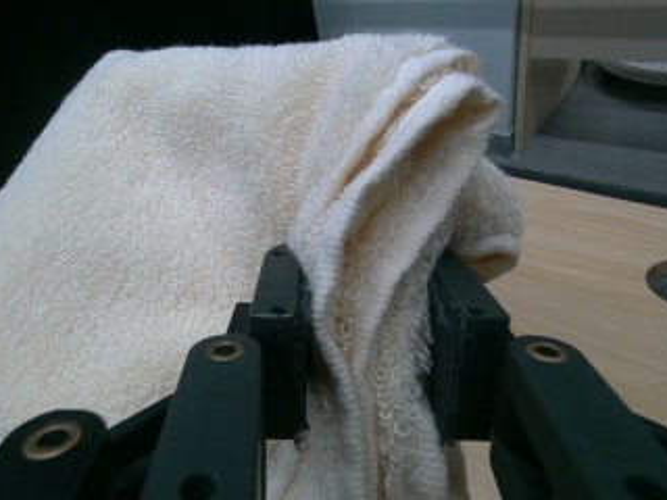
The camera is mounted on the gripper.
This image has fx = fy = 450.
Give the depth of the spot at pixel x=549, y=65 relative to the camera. ~147.5 centimeters.
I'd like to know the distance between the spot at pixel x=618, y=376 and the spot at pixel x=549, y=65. ~144.7 centimeters.
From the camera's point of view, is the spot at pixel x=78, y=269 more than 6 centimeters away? Yes.
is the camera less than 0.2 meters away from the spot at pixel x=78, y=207 Yes.
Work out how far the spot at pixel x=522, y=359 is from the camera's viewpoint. ~6.8 centimeters.
